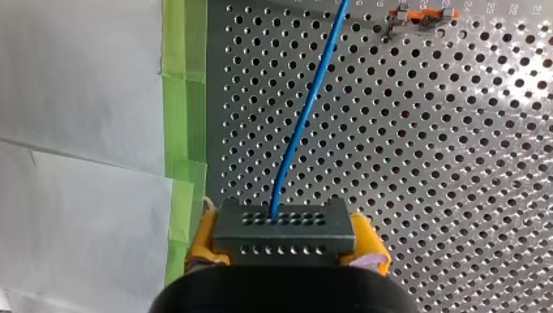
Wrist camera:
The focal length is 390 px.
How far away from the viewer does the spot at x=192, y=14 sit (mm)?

I'd estimate 415 mm.

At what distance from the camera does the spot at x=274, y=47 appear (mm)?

The camera is 409 mm from the spot at x=274, y=47.

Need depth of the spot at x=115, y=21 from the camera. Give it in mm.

About 433 mm from the camera.

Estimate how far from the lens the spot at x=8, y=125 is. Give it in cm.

Roughly 50.6 cm.

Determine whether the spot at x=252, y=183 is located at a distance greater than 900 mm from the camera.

nope

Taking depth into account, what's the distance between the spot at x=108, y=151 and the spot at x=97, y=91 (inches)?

Around 2.8 in.

